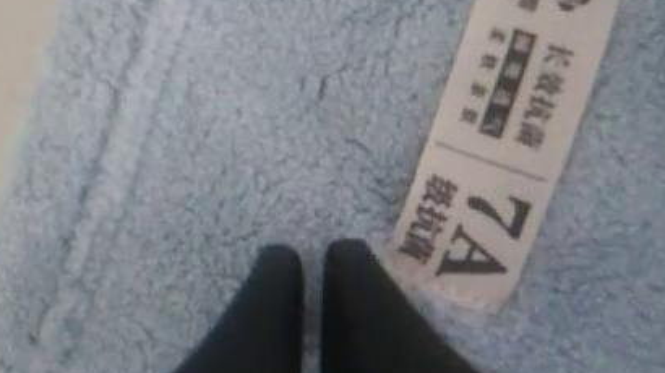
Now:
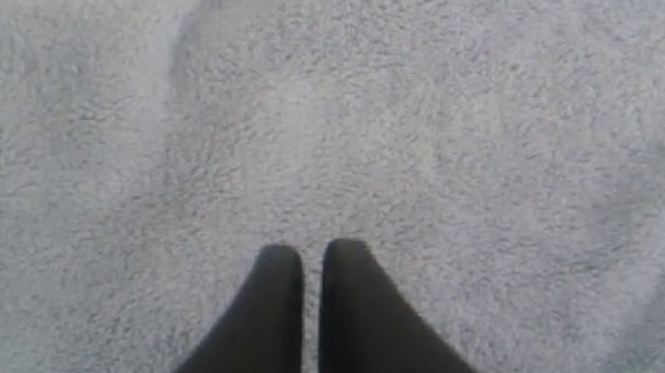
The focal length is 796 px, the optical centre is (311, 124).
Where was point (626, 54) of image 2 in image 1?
out of view
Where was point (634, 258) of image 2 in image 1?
out of view
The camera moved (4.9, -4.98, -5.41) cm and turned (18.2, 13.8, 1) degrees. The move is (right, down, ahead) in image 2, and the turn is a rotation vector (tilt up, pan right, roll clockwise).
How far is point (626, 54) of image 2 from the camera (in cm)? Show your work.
Same point in image 1: out of view, so can't triangulate
Depth ≈ 22.7 cm
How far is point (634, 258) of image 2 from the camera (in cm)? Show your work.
Same point in image 1: out of view, so can't triangulate
Depth ≈ 20.2 cm
